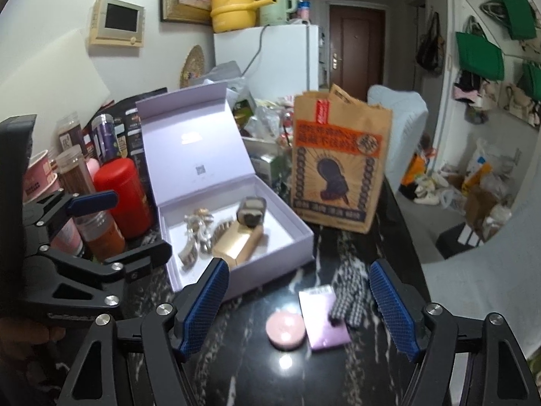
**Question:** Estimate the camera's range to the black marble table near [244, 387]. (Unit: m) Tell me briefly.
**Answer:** 0.205 m or so.

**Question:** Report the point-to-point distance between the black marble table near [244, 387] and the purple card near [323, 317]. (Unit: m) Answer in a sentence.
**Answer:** The distance is about 0.140 m.

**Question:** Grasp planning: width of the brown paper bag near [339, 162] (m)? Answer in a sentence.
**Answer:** It measures about 0.153 m.

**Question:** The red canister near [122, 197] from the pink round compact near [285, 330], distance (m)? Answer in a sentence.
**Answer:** They're about 0.376 m apart.

